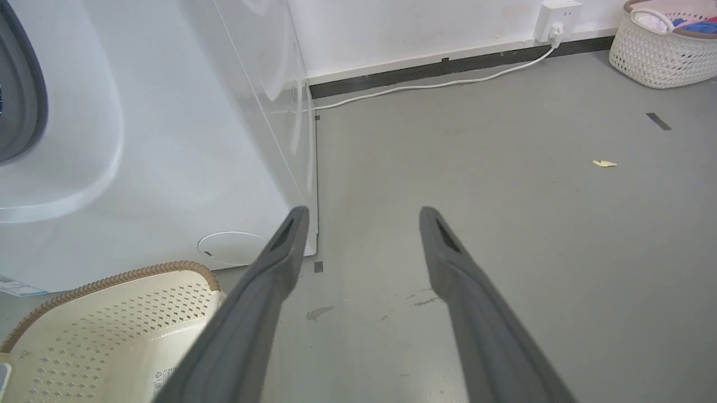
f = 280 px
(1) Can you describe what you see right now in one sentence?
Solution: I see my two gripper fingers over a scuffed grey floor, with a white appliance and a cream basket to the left, and a cable running along the wall to an outlet near a second basket.
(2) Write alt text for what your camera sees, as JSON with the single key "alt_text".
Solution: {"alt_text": "Two dark gripper fingers above a grey floor, with a white front-loading machine and a cream basket on the left and another basket in the top right corner."}
(3) Given point (74, 79) and the washing machine at (140, 168), return the one farther from the camera.
Solution: washing machine at (140, 168)
(4) Is the camera more than 10 centimetres away from point (181, 55)? Yes or no?
Solution: Yes.
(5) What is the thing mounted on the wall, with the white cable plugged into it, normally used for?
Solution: Supplying electricity to plugged-in devices
(6) Say how far point (74, 79) is from the washing machine at (140, 168). Report lengths in centimetres.
Solution: 9
